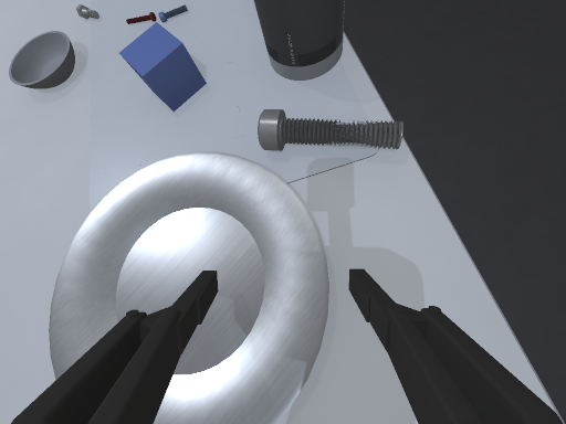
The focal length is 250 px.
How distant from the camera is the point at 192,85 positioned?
24.3cm

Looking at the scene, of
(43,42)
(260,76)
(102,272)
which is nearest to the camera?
(102,272)

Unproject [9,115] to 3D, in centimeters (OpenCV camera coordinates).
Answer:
(-31.7, -11.2, 29.5)

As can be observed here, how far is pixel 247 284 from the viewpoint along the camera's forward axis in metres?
0.179

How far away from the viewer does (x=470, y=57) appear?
96.4 centimetres

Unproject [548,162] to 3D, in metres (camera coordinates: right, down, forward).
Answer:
(0.837, -0.155, 0.800)

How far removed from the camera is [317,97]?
22.2cm

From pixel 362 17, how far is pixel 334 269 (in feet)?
4.414

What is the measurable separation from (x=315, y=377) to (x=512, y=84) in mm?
1220

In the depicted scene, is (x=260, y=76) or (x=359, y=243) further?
(x=260, y=76)

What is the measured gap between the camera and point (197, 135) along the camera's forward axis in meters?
0.234

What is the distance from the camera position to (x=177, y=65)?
0.220 m

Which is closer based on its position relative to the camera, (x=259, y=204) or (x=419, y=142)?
(x=259, y=204)

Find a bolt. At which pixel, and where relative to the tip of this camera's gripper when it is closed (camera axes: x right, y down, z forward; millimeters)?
(324,131), offset (30, -99, 32)

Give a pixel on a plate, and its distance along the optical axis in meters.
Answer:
(170, 250), 0.198 meters

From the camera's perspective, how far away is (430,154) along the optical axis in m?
0.878

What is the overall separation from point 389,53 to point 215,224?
3.848ft

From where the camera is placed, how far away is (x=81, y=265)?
19.9 centimetres

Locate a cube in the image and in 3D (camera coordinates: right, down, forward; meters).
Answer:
(164, 65), at (-0.099, -0.123, 0.213)

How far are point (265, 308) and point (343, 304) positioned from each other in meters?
0.052

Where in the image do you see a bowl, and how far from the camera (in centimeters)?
(43, 61), 30.3 centimeters
